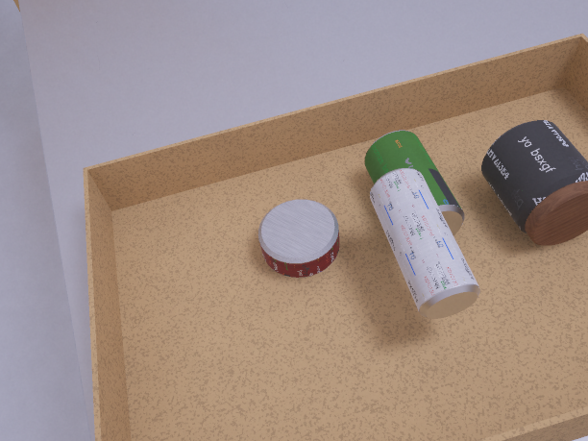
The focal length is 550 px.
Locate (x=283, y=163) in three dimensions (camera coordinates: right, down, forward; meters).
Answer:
(-0.013, -0.070, 0.682)

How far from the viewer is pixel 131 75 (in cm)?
84.1

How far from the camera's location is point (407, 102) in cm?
66.2

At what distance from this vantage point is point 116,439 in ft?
1.471

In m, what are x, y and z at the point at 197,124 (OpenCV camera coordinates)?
(-0.132, -0.131, 0.752)

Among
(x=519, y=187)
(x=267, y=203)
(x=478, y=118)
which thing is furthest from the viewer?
(x=478, y=118)

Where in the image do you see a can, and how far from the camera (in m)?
(299, 238), 0.563 m

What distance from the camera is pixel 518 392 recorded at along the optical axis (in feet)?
1.559

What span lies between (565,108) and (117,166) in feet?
1.785

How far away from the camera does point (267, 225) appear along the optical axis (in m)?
0.579

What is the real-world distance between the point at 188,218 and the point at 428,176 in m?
0.276

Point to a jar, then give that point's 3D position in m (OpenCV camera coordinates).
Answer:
(545, 183), at (0.234, -0.035, 0.516)

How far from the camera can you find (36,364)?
128.1cm

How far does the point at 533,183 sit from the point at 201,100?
1.520ft

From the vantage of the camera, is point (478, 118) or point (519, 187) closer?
point (519, 187)

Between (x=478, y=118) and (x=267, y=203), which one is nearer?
(x=267, y=203)

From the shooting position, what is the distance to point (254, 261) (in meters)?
0.594

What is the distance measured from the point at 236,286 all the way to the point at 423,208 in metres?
0.214

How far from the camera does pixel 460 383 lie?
0.485m
